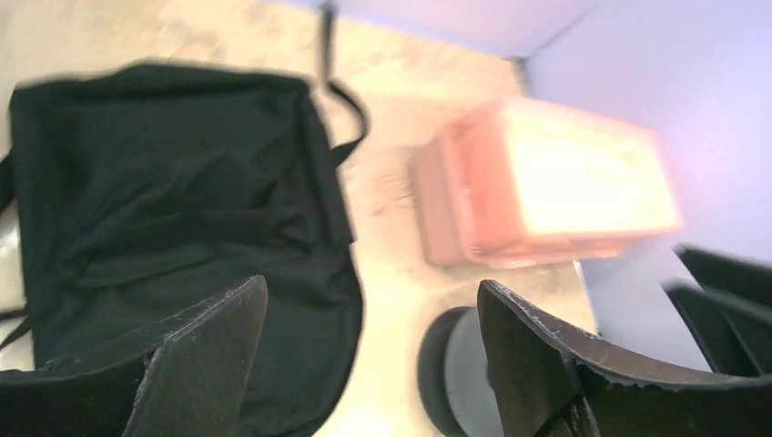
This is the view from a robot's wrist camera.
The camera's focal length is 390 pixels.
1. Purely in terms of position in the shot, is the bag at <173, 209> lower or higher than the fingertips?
In the shot, the bag at <173, 209> appears higher than the fingertips.
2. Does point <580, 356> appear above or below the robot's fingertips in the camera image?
In the camera image, point <580, 356> is below the robot's fingertips.
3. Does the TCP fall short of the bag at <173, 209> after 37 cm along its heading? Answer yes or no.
No.
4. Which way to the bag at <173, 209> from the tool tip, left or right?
Left, no doubt.
